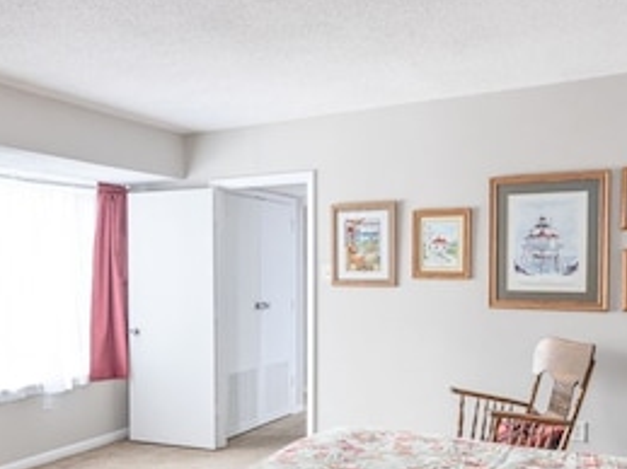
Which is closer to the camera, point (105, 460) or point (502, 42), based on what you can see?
point (502, 42)

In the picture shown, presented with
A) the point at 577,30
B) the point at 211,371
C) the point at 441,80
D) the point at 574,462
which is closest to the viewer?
the point at 574,462

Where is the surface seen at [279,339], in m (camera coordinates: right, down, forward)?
(-0.34, 0.98, 6.44)

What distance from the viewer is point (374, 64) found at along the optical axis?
3.79 meters

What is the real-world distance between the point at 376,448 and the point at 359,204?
8.24 feet

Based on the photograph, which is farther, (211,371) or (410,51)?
(211,371)

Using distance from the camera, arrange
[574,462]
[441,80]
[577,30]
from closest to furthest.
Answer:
[574,462] < [577,30] < [441,80]

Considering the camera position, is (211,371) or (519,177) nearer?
(519,177)

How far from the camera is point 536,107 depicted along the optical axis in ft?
14.3

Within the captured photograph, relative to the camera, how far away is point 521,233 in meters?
4.35

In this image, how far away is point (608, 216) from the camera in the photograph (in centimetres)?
417

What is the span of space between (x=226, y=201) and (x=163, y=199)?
49cm

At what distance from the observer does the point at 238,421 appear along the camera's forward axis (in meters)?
5.68

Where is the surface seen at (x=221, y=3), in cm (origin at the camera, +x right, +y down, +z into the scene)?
(-38, -90, 288)

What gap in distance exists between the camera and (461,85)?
4.31 meters

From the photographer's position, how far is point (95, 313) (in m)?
5.29

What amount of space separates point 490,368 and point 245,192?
249 cm

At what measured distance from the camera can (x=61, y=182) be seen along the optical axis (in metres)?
5.08

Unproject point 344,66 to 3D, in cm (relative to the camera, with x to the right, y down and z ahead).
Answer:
(14, -85, 381)

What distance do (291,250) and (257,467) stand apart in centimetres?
451

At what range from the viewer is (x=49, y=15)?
2.90m

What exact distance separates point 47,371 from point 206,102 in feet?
7.15

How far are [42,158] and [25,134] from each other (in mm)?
247
